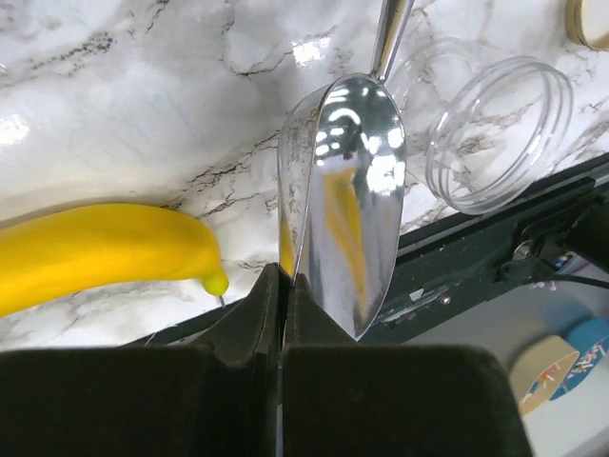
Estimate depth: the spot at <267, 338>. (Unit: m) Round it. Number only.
0.08
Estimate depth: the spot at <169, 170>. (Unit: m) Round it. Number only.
0.19
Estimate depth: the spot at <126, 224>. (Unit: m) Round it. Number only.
0.17
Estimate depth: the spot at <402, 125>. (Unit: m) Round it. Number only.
0.15
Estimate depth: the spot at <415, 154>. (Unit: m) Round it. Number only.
0.26
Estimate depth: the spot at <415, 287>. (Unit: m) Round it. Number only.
0.36
